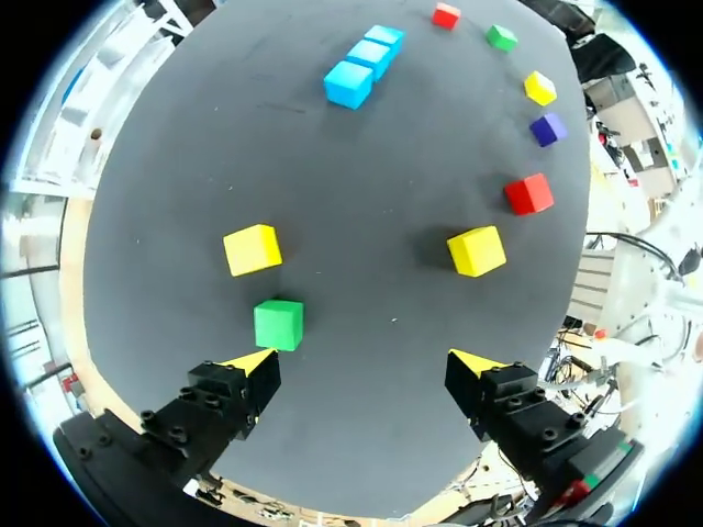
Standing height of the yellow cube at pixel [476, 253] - 3.0 cm
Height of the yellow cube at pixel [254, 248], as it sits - 2.8 cm
